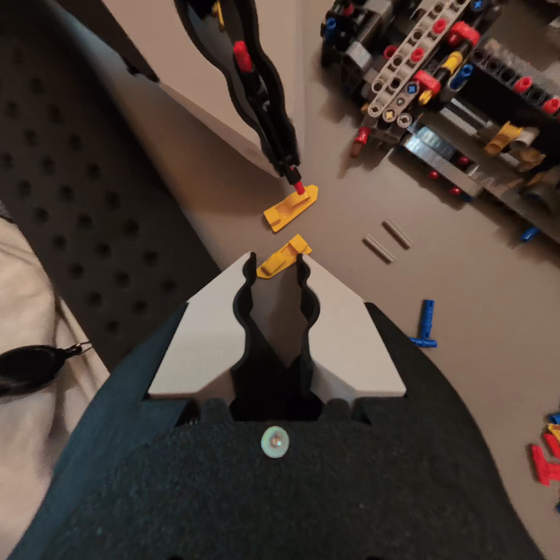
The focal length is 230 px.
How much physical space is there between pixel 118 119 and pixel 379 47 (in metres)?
0.17

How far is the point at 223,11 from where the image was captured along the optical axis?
114 mm

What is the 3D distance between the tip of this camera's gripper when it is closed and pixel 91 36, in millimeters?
202

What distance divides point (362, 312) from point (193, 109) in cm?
10.9

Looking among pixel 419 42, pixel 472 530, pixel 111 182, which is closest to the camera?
pixel 472 530

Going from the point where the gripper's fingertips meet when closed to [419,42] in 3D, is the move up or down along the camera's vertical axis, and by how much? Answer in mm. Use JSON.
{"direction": "up", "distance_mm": 105}

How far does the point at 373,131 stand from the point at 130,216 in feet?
0.50

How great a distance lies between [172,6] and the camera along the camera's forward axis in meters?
0.08

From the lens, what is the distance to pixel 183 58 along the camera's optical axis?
0.09m

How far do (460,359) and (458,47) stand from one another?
6.86 inches

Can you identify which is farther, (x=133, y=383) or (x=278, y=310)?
(x=278, y=310)

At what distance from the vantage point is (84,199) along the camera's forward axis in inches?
5.74

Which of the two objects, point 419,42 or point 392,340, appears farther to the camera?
point 419,42

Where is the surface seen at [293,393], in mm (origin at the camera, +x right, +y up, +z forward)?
(8, -73, 150)

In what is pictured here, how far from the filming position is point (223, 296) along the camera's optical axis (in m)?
0.10

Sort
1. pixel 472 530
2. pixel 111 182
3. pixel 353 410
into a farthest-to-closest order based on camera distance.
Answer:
pixel 111 182
pixel 353 410
pixel 472 530

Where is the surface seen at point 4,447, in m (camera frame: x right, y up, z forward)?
(-0.149, -0.091, 0.127)

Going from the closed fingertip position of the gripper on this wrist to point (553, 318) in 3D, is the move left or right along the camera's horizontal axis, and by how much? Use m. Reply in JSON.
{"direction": "right", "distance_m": 0.167}

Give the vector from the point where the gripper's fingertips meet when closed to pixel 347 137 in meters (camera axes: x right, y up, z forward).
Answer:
(0.044, 0.076, -0.002)

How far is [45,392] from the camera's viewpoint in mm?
148

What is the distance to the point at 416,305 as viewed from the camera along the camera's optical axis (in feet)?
0.49

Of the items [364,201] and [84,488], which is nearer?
[84,488]

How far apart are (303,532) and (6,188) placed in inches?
9.27

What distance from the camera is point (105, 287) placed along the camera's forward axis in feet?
0.48

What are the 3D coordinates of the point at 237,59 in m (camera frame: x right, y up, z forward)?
(-0.016, 0.083, 0.088)

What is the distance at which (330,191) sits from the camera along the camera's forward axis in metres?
0.15

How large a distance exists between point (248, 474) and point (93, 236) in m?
0.16
